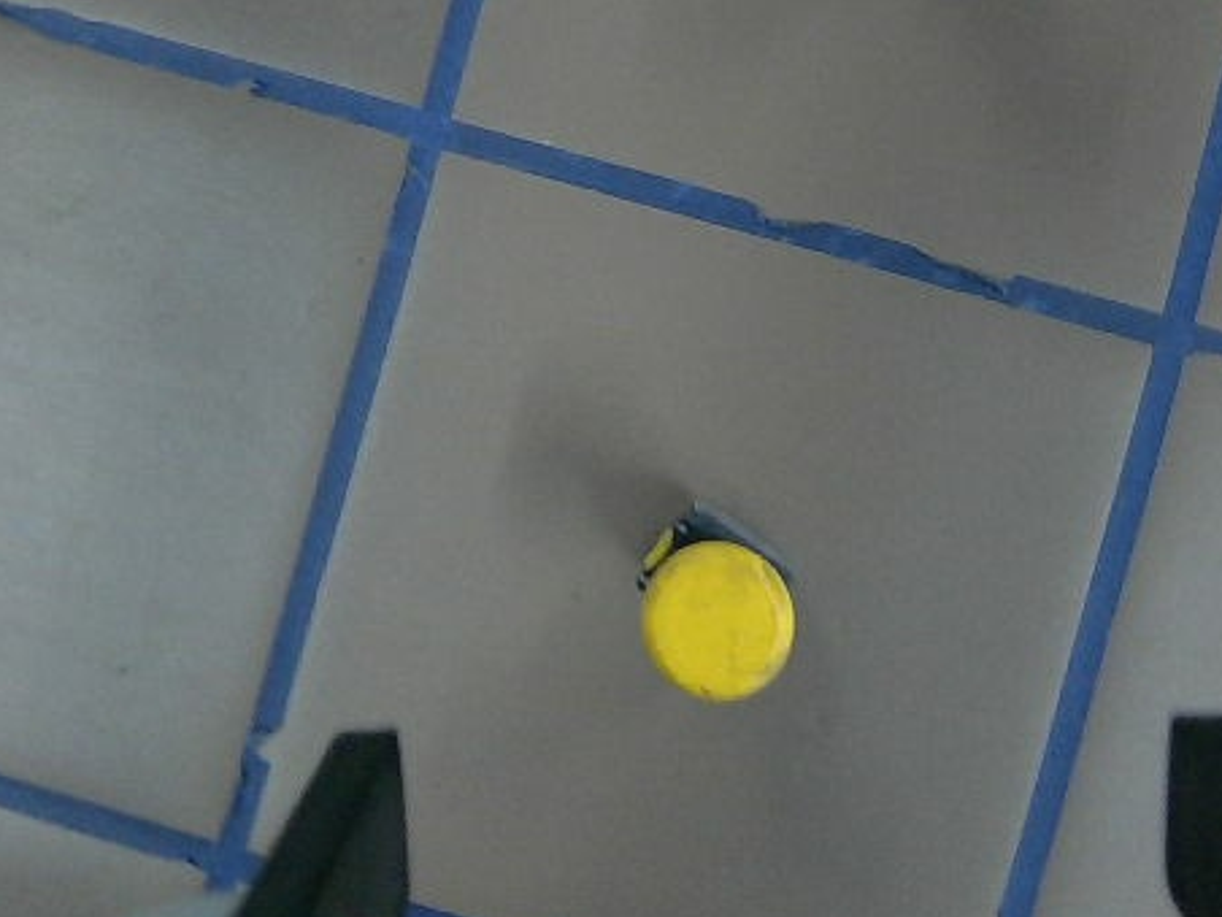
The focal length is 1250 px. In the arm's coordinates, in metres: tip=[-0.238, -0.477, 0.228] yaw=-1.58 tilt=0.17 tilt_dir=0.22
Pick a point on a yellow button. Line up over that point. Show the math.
Yellow button: at (717, 609)
Where the gripper would land: (761, 584)
Offset right in the image: about -0.011 m
Offset up in the image: about -0.006 m
Image right, in the arm's axes = (cos(yaw), sin(yaw)) = (cos(-1.58), sin(-1.58)) = (-0.009, -1.000)
Image up, in the arm's axes = (-sin(yaw), cos(yaw)) = (1.000, -0.009)
Move = offset right * image right + offset up * image up = -0.011 * (-0.009, -1.000) + (-0.006) * (1.000, -0.009) = (-0.006, 0.011) m
Target = tip + move = (-0.238, -0.477) + (-0.006, 0.011) = (-0.244, -0.466) m
Length of the move = sqrt((-0.006)^2 + 0.011^2) = 0.013 m
Lined up to begin with (within 0.02 m)? 0.013 < 0.02, so yes
